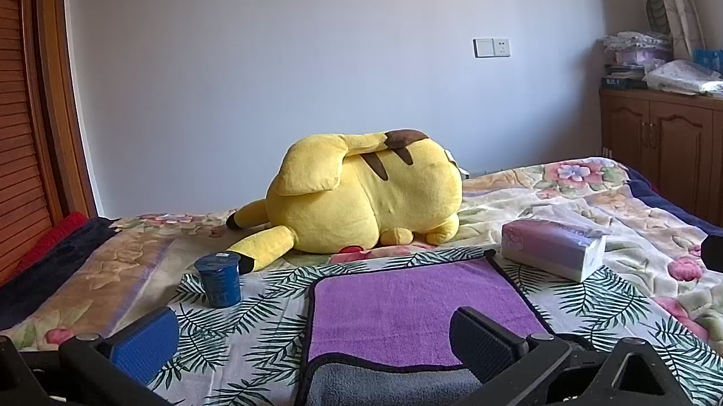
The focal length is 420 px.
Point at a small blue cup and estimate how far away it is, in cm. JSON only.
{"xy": [218, 280], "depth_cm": 57.2}
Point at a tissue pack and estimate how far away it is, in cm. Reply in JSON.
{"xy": [550, 247], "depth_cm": 54.4}
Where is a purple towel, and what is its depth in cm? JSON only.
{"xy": [403, 307], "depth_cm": 52.3}
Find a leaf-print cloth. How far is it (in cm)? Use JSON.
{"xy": [256, 330], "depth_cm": 52.1}
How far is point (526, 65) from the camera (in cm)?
164.2
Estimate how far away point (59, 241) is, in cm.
80.1
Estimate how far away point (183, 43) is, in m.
1.665
